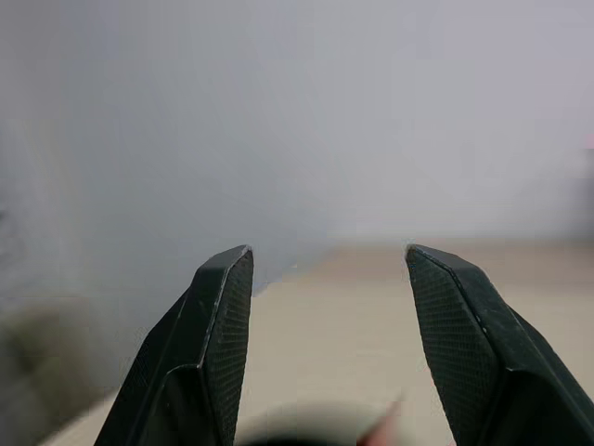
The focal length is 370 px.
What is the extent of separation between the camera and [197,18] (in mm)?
761

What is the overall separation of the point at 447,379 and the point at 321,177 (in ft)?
2.383

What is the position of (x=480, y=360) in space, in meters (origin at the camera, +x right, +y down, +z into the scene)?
(0.032, 0.023, 0.063)

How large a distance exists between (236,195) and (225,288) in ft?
2.599

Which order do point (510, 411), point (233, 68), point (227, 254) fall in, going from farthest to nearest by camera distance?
point (233, 68)
point (227, 254)
point (510, 411)

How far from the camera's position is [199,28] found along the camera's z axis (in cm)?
76.5

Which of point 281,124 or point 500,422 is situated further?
point 281,124

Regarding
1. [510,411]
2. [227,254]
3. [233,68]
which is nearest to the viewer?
[510,411]

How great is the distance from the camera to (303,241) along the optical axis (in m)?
0.840

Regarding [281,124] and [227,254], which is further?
[281,124]

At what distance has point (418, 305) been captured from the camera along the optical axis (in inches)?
3.92

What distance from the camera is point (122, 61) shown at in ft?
2.680

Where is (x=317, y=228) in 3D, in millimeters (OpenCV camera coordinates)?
(46, 6, 822)

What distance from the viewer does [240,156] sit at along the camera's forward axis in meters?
0.818

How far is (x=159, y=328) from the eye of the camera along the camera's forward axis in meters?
0.067

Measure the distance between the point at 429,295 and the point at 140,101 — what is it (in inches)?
35.38

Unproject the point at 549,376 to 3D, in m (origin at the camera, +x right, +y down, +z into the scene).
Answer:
(0.040, 0.024, 0.057)

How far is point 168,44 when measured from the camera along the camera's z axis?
2.576ft

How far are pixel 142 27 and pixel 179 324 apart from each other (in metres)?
0.906

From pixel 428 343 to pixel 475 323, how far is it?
1.05 inches

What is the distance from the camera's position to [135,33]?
0.793 meters

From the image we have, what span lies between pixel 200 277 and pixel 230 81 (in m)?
0.782

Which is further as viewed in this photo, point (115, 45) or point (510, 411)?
point (115, 45)
